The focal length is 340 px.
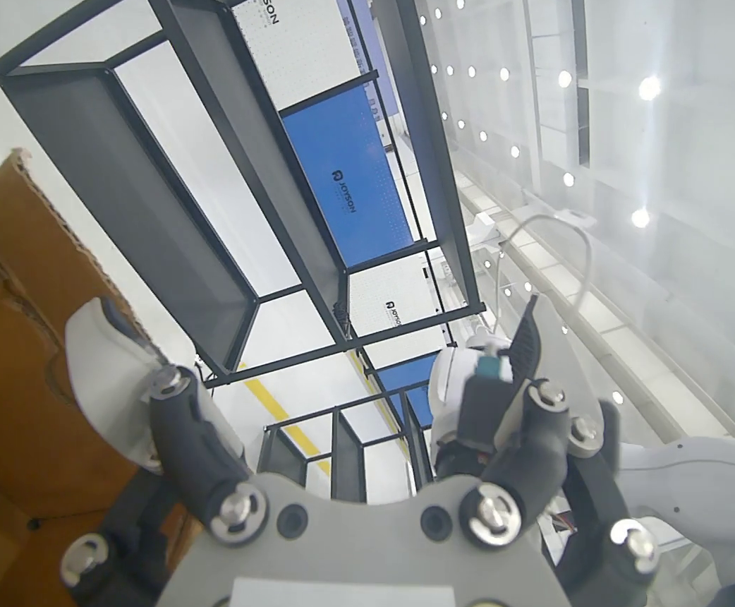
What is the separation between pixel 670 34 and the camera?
2.99 metres

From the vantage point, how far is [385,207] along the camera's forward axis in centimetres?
293.8

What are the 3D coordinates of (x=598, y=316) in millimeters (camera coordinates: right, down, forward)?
(3632, 209, 5233)

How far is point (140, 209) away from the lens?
2.574ft

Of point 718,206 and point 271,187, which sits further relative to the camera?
point 718,206

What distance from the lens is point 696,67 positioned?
116.16 inches

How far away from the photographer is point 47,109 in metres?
0.59

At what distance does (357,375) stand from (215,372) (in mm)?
2903

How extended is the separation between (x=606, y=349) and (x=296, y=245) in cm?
569.1

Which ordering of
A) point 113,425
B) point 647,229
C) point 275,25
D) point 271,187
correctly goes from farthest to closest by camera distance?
point 647,229
point 275,25
point 271,187
point 113,425

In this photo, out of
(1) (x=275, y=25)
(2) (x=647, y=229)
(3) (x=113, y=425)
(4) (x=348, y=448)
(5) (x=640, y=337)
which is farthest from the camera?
(5) (x=640, y=337)

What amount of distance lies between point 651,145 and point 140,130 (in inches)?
203.81

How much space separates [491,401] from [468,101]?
6.58 metres

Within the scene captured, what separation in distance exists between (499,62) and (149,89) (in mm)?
4926

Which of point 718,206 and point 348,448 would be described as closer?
point 348,448

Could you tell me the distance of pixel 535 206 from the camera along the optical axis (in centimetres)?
545.3

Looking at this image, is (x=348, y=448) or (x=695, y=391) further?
(x=695, y=391)

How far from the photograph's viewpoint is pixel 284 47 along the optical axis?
2178mm

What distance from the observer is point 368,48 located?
222.9 centimetres

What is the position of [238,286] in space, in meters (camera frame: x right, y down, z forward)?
(-0.436, -0.058, 1.133)

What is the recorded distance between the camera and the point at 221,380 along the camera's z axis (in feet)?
3.02

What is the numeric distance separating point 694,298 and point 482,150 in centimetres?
378.7

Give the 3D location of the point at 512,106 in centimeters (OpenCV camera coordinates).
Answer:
(222.0, -300.8, 490.9)
